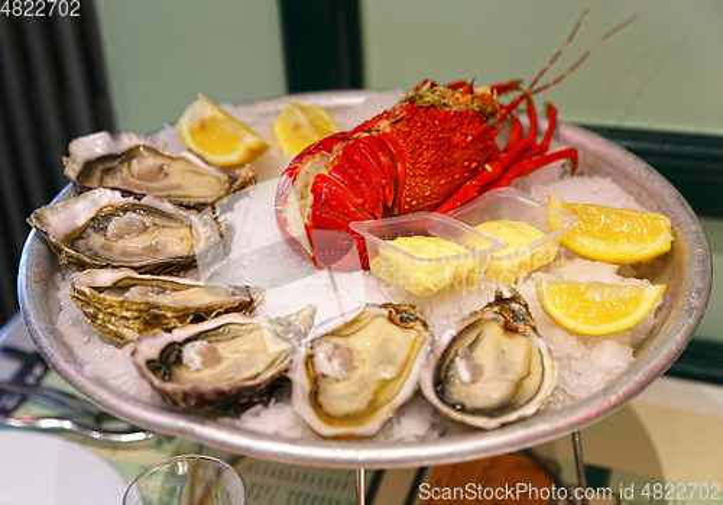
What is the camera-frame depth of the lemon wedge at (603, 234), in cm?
47.5
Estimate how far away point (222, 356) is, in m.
0.39
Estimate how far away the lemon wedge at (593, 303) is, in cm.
42.1
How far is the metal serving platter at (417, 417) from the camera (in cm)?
37.3
